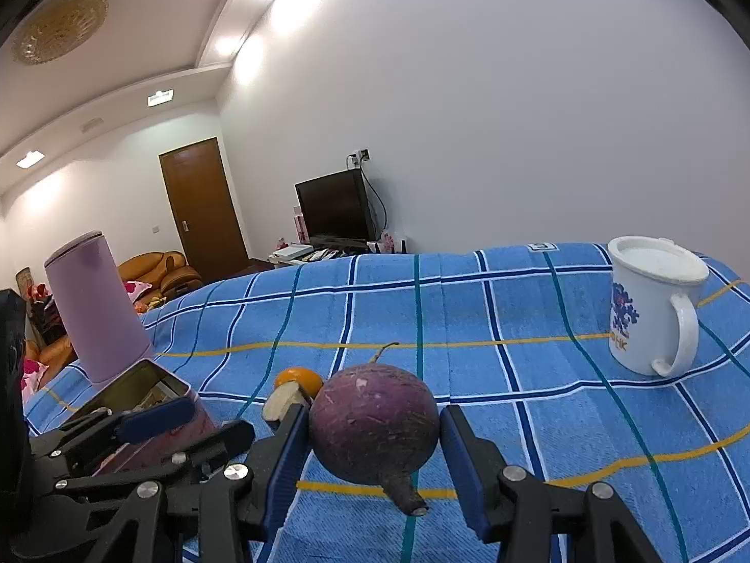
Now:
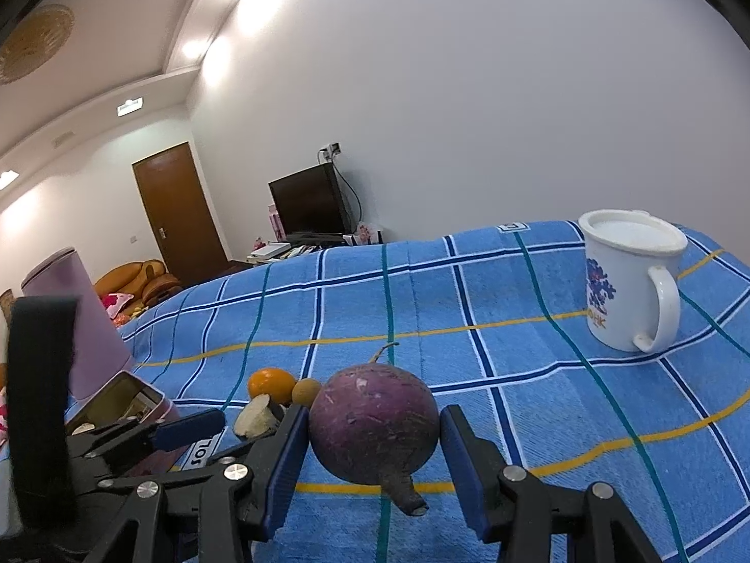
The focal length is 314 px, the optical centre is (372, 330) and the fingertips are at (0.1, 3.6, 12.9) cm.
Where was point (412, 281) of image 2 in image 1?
[443, 293]
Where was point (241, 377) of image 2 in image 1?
[267, 374]
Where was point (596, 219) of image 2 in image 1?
[624, 244]
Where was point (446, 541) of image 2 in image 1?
[468, 545]
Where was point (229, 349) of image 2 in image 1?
[255, 346]
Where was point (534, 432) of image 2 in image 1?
[555, 447]
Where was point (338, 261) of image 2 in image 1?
[369, 267]
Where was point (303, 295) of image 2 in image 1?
[333, 299]
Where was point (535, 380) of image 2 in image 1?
[558, 397]
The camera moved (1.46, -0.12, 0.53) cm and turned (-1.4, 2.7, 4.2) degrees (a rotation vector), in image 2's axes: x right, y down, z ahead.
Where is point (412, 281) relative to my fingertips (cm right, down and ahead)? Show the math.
Same point in image 1: (443, 293)
Lens distortion: small
Corrected for the turn = (443, 293) rotated by (1.4, -2.7, -4.2) degrees = (425, 281)
Disparity in x = 425 - 412 = 13 px
Pixels from centre = 425 - 372 = 53 px
Depth = (focal length * move right - pixels from centre * move ahead) / disparity = (314 * 1.46 - 53 * 0.53) / 13 = (458.44 - 28.09) / 13 = 430.35 / 13 = 33.1 cm
Right of the camera: about 4.3 cm
Down from the camera: about -5.3 cm
From the fingertips = (right, down, depth) - fingertips = (4.3, -5.3, 33.1) - (0.1, 3.6, 12.9) = (4.2, -8.9, 20.2) cm
Between the fingers? no
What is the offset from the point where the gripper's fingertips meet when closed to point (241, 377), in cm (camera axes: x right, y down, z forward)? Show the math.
Same point in image 1: (267, 374)
Lens distortion: too large to triangulate
Depth: about 30.0 cm
Right of the camera: about -13.5 cm
Down from the camera: about 4.8 cm
From the fingertips = (right, down, depth) - fingertips = (-13.5, 4.8, 30.0) - (0.1, 3.6, 12.9) = (-13.6, 1.2, 17.1) cm
Between the fingers? no
